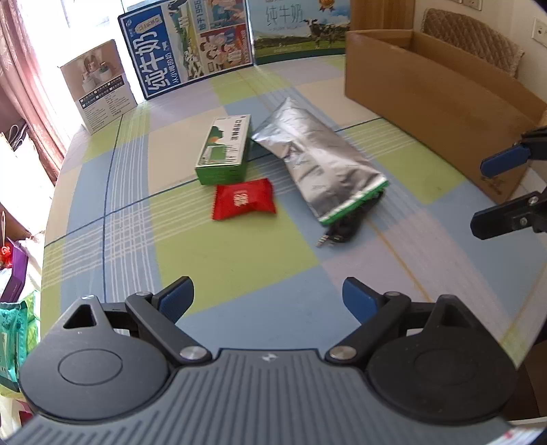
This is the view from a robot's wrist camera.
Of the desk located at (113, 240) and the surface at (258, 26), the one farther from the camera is the surface at (258, 26).
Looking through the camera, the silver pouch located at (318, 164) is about 24.9 cm away.
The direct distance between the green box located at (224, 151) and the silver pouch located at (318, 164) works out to 11.5 cm.
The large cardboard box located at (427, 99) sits 26.9 cm from the camera.
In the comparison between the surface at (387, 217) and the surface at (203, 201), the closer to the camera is the surface at (387, 217).
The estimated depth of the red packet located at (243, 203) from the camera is 26.0 cm.
